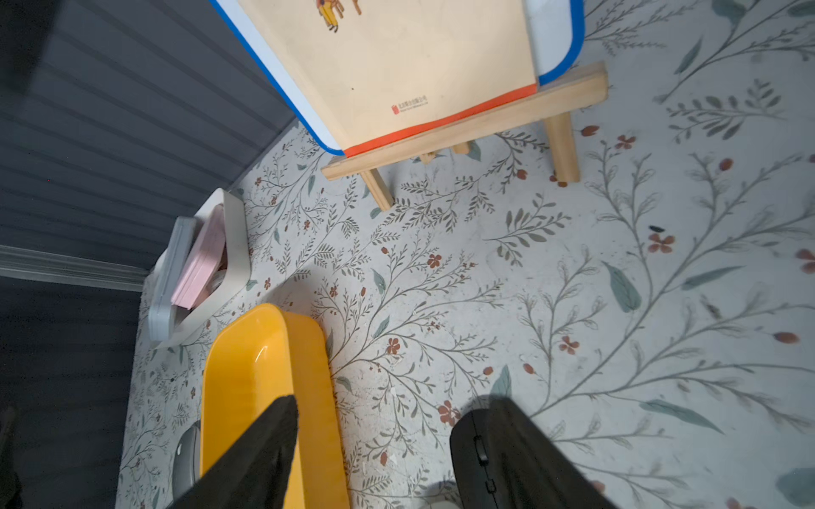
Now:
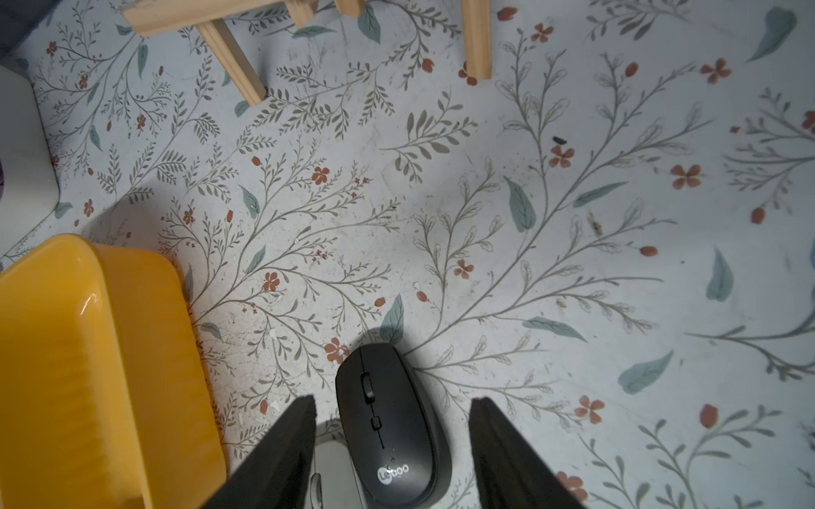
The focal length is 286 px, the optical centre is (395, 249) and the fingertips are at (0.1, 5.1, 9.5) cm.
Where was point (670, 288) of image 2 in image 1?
out of view
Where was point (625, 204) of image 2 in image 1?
[744, 288]
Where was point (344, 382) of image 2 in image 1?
[458, 444]
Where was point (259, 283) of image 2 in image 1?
[383, 347]
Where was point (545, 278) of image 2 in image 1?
[660, 359]
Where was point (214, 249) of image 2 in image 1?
[350, 317]
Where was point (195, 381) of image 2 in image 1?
[331, 426]
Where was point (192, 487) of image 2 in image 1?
out of view
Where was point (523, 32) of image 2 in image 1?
[606, 142]
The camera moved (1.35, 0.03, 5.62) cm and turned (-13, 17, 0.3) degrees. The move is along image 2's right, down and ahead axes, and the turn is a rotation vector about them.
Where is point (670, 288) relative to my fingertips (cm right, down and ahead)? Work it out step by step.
Match in image 1: out of view, so can't triangulate
Estimated depth ≈ 16.4 cm
Right of the camera ≈ 15.9 cm
Down from the camera ≈ 2.1 cm
Offset = (right, down, depth) - fingertips = (15.9, 2.1, 16.4) - (0.1, 5.1, 9.5) = (15.8, -3.0, 6.9) cm
Between the fingers? no
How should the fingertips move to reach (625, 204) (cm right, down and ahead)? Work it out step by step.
Match in image 1: (744, 288)
Lens distortion: small
Corrected for the turn = (744, 288) rotated by (13, -17, -0.3) degrees = (585, 220)
Disparity in x = 585 - 625 = -40 px
Pixels from centre = 585 - 395 = 190 px
Depth = (focal length * move right - pixels from centre * move ahead) / disparity = (286 * 1.35 - 190 * 5.62) / (-40) = (386.1 - 1067.8) / (-40) = -681.7 / (-40) = 17.0 cm
Right of the camera ≈ 13.7 cm
Down from the camera ≈ -2.5 cm
Offset = (right, down, depth) - fingertips = (13.7, -2.5, 17.0) - (0.1, 5.1, 9.5) = (13.6, -7.6, 7.5) cm
Between the fingers? no
